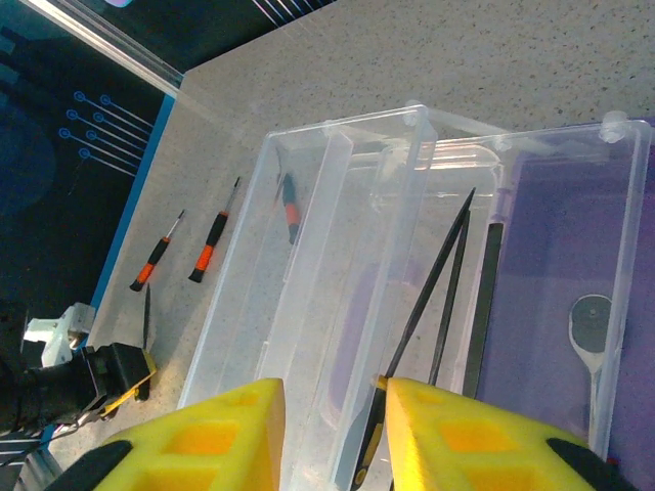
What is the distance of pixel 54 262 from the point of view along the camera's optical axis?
0.692m

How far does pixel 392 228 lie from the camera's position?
0.189 metres

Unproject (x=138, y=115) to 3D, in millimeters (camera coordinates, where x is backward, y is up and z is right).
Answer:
(-782, 265, -374)

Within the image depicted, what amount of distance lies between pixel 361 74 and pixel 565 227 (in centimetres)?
27.7

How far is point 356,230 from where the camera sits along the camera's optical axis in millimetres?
237

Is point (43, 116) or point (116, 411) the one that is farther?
point (43, 116)

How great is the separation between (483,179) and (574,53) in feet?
0.508

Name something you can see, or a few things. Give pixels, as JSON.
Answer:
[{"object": "clear-lidded purple plastic box", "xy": [553, 235]}]

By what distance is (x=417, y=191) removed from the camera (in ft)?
0.651

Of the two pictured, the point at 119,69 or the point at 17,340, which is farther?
the point at 119,69

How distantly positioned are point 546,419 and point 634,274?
97 millimetres

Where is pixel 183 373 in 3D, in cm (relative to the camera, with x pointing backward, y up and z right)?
(-47.0, -14.6, -17.1)

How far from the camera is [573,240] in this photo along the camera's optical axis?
0.825 feet

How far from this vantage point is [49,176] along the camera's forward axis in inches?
26.76

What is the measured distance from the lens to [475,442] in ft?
0.235

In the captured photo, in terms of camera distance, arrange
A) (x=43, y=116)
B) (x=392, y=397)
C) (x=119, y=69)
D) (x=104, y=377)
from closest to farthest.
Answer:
1. (x=392, y=397)
2. (x=104, y=377)
3. (x=43, y=116)
4. (x=119, y=69)

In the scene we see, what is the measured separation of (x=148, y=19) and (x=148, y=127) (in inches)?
7.87

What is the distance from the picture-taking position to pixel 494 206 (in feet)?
0.707
